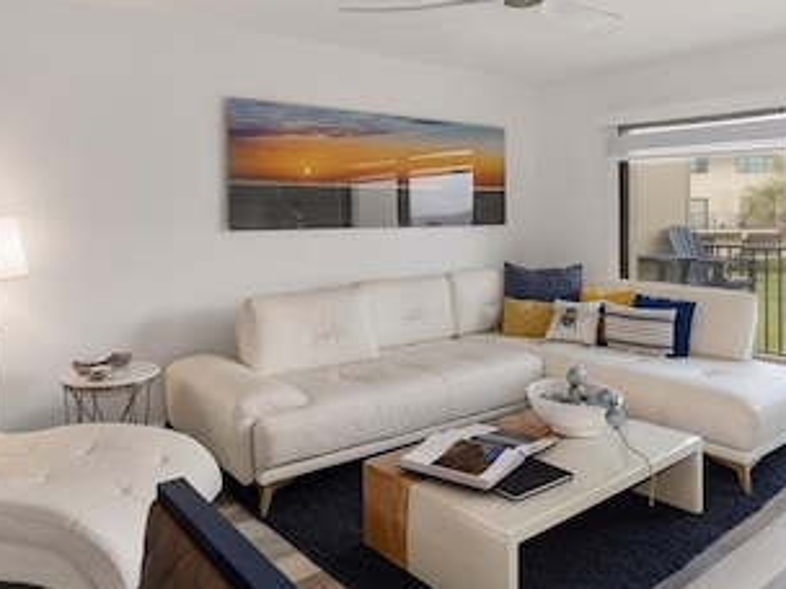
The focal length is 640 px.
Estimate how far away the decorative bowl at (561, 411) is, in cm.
255.9
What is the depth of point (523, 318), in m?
4.20
